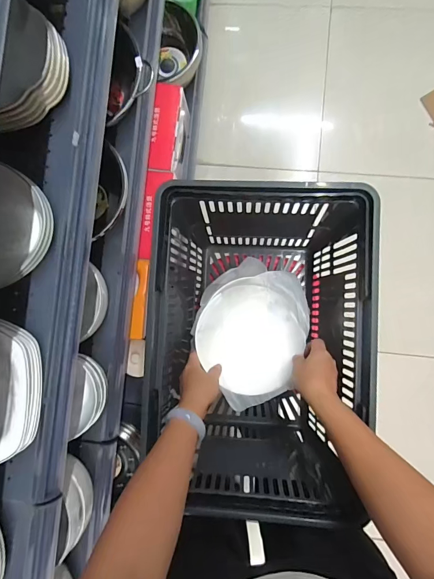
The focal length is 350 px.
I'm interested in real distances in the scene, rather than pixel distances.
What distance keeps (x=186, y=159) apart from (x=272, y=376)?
2.435ft

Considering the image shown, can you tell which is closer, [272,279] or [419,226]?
[272,279]

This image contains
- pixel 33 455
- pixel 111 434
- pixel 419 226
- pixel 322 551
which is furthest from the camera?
pixel 419 226

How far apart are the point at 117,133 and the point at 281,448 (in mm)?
730

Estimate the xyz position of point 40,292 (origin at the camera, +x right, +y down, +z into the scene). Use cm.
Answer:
(-26.9, 0.5, 53.0)

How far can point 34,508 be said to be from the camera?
0.509 m

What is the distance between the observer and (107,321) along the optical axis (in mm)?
758

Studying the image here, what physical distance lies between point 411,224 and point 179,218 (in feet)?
3.813

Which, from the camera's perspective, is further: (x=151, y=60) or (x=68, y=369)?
(x=151, y=60)

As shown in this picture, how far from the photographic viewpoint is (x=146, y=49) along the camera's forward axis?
2.610ft

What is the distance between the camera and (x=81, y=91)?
53.5 cm

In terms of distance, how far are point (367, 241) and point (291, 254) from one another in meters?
0.237

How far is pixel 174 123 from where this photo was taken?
92.9cm

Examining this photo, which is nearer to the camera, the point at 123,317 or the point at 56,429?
the point at 56,429

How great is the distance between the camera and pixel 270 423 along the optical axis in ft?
2.272

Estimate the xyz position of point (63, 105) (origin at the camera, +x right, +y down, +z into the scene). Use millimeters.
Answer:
(-235, -281, 531)

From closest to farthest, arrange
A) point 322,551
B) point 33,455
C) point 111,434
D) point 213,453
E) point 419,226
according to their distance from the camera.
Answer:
1. point 322,551
2. point 33,455
3. point 213,453
4. point 111,434
5. point 419,226

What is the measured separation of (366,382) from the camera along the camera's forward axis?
0.482m

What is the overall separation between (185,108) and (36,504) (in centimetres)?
97.1

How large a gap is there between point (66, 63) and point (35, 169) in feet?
0.530

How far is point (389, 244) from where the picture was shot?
1.525 metres

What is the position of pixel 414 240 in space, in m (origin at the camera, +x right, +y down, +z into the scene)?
(0.810, -0.202, 1.423)

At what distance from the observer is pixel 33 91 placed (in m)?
0.479
